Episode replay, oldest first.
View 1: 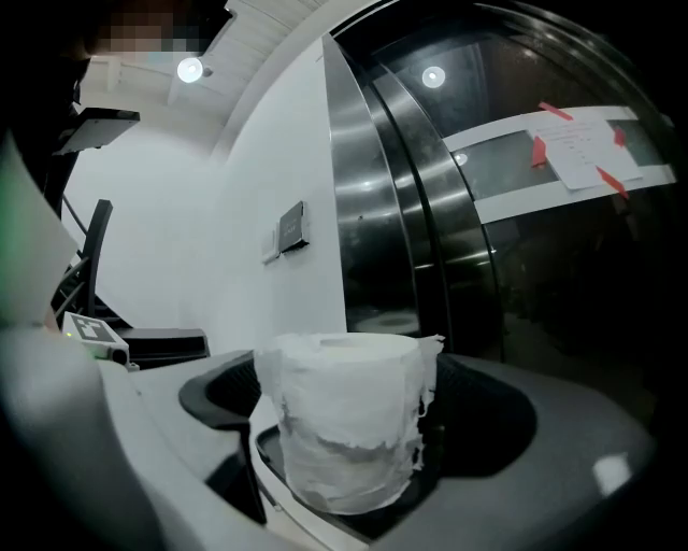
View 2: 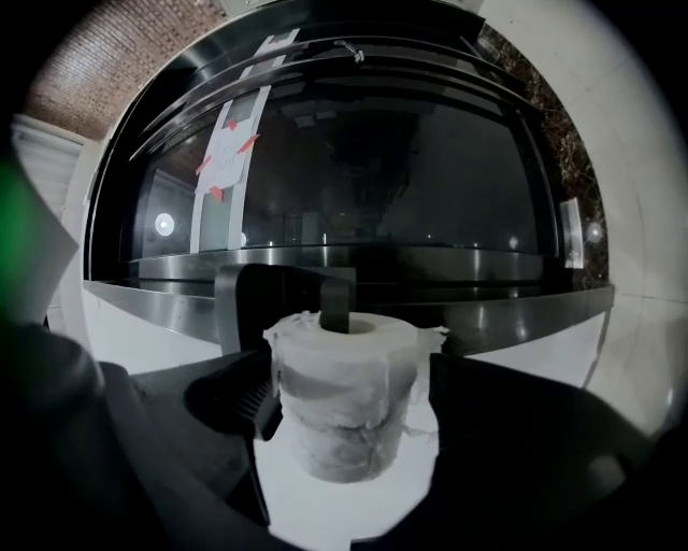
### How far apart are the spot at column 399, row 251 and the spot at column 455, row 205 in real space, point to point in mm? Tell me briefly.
I'd say 214 millimeters.

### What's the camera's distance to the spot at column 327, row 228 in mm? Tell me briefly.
410 millimeters or so.

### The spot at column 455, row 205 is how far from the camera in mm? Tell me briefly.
Approximately 375 millimeters.

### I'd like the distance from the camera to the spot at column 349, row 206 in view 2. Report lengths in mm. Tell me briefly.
Somewhere near 402 millimeters.

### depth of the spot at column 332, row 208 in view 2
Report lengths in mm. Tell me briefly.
407 millimeters or so.

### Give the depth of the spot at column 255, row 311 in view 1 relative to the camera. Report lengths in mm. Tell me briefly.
Roughly 402 millimeters.

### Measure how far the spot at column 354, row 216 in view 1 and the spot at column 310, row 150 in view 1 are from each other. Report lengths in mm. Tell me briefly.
It comes to 305 millimeters.

